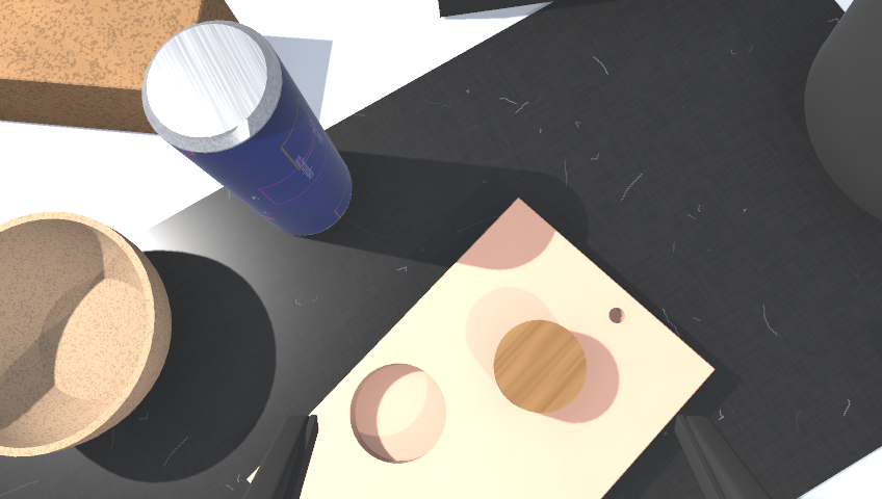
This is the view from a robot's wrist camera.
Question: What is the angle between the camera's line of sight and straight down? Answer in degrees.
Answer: 13°

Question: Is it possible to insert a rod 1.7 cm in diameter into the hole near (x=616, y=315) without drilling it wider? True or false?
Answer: false

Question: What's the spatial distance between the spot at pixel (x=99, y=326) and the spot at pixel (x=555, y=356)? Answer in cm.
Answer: 24.6 cm

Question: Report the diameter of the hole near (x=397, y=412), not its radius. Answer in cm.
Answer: 4.8 cm

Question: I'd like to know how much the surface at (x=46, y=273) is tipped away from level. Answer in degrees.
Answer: 54°

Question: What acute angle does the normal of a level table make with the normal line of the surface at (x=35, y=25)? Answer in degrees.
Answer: 0°

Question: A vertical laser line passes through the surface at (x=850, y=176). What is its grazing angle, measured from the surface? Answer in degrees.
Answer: 7°

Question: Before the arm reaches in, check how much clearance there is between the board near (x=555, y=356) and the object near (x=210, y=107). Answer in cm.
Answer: 6.6 cm

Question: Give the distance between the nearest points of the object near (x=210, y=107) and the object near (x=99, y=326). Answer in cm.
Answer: 5.4 cm

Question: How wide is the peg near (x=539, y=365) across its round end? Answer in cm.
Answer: 4.3 cm

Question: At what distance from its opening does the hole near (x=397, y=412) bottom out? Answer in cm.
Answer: 1.3 cm

